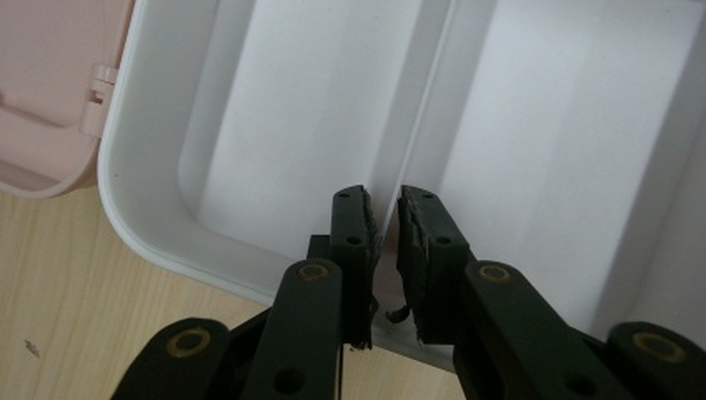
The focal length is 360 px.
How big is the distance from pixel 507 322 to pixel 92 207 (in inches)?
10.91

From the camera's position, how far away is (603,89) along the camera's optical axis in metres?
0.154

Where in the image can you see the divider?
(417, 125)

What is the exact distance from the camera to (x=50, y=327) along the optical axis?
0.255 meters

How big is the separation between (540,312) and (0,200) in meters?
0.344

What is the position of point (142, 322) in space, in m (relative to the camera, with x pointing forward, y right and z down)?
(0.244, -0.143, 0.083)

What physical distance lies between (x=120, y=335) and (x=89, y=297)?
35mm

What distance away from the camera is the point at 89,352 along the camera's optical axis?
0.823 ft

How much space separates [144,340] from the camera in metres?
0.244

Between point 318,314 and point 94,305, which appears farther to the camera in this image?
point 94,305

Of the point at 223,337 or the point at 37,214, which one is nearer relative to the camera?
the point at 223,337

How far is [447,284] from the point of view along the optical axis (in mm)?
77

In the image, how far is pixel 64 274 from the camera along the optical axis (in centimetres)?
25.1

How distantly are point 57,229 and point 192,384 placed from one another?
271 mm

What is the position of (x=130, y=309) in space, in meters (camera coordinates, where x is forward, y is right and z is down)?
(0.244, -0.151, 0.074)

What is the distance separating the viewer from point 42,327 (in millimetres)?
256

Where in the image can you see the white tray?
[275,117]

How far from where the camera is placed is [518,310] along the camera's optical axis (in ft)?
0.202

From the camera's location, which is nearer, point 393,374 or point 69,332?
point 393,374
